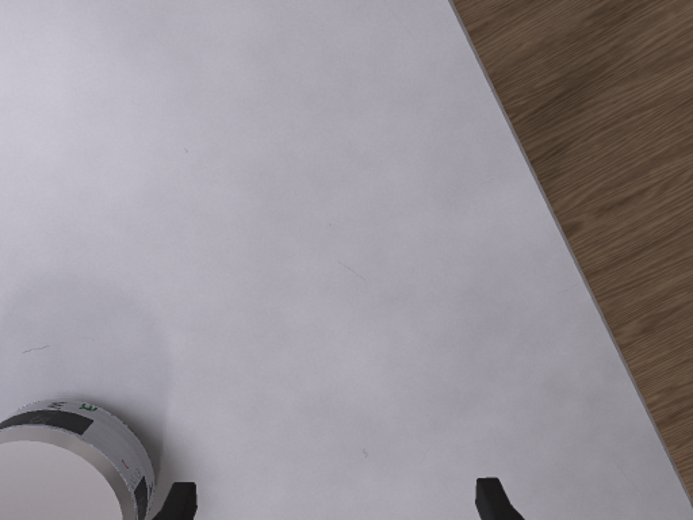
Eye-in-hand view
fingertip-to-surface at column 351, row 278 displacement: right by 7 mm, up by 15 mm, forward by 142 mm
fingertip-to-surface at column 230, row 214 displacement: left by 47 mm, up by 45 mm, forward by 143 mm
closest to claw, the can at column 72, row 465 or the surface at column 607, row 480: the can at column 72, row 465
